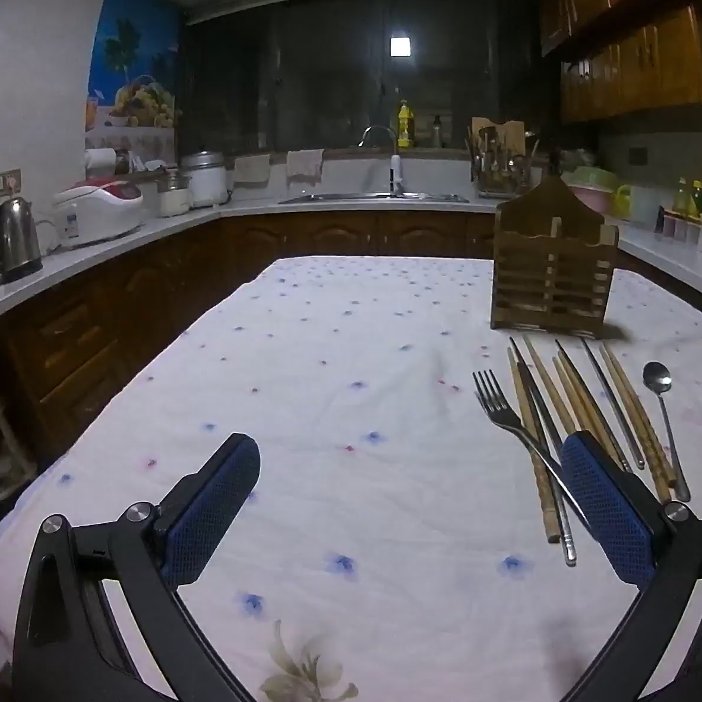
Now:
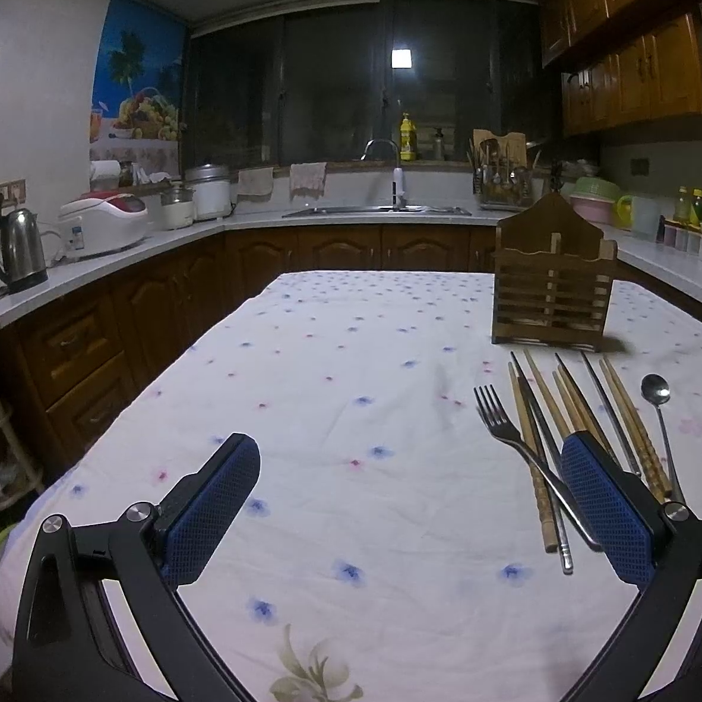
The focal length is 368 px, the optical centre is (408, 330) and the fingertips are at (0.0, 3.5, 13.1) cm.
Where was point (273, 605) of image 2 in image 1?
[263, 598]
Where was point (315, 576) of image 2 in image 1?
[306, 569]
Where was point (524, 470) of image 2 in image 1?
[524, 456]
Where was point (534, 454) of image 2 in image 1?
[535, 440]
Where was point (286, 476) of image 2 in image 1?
[276, 461]
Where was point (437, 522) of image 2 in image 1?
[433, 510]
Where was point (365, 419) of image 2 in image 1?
[359, 403]
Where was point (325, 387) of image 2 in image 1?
[319, 371]
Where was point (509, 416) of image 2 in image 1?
[509, 401]
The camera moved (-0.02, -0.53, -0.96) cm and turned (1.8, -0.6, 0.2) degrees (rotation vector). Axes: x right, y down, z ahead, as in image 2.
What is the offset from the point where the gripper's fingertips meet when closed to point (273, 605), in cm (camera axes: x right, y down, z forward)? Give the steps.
Same point in image 1: (263, 598)
Lens distortion: too large to triangulate
Depth ≈ 13.7 cm
Right of the camera ≈ -6.8 cm
Down from the camera ≈ 13.9 cm
Offset = (right, down, depth) - fingertips = (-6.8, 13.9, 13.7) - (0.0, 3.5, 13.1) = (-6.8, 10.4, 0.6) cm
Would closing now pinch that exact spot? no
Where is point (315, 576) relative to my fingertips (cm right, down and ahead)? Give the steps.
Same point in image 1: (306, 569)
Lens distortion: too large to triangulate
Depth ≈ 15.9 cm
Right of the camera ≈ -4.9 cm
Down from the camera ≈ 13.2 cm
Offset = (right, down, depth) - fingertips = (-4.9, 13.2, 15.9) - (0.0, 3.5, 13.1) = (-4.9, 9.7, 2.8) cm
Would closing now pinch that exact spot? no
